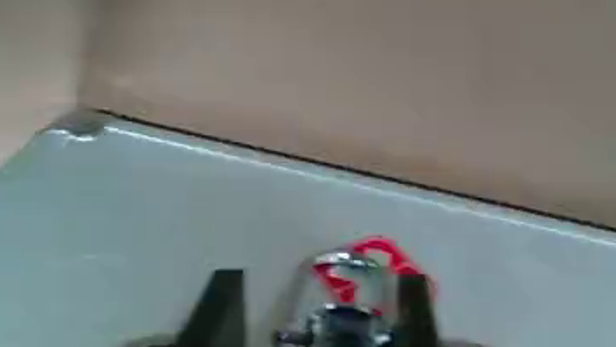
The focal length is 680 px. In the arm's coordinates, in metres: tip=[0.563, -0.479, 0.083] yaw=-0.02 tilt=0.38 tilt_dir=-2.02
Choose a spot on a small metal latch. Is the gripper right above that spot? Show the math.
Small metal latch: at (346, 340)
Spot straight below the gripper: (321, 307)
Gap right in the image: about 0.008 m
Gap up in the image: about -0.002 m
Image right, in the arm's axes = (cos(yaw), sin(yaw)) = (cos(-0.02), sin(-0.02)) = (1.000, -0.020)
Image up, in the arm's axes = (-sin(yaw), cos(yaw)) = (0.020, 1.000)
Move = gap right * image right + gap up * image up = 0.008 * (1.000, -0.020) + (-0.002) * (0.020, 1.000) = (0.008, -0.002) m
Goal = tip + move = (0.563, -0.479) + (0.008, -0.002) = (0.571, -0.481) m
Distance to move = sqrt(0.008^2 + (-0.002)^2) = 0.008 m
Lined up (within 0.02 m)? 0.008 < 0.02, so yes
